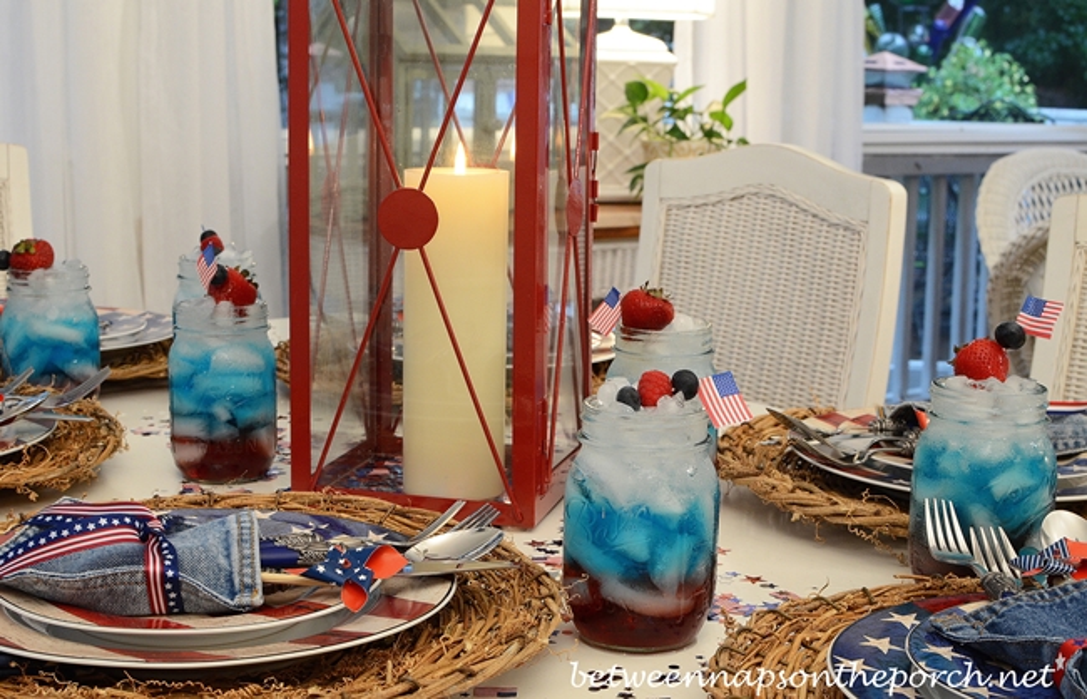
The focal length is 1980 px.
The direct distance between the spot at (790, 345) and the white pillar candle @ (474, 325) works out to 77 cm.
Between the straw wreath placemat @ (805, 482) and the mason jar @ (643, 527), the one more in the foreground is the mason jar.
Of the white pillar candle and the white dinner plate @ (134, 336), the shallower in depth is the white pillar candle.
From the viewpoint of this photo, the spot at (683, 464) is 104 cm away.
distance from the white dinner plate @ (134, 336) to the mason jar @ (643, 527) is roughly 83 cm
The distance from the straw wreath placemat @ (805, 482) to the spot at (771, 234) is 73 cm.
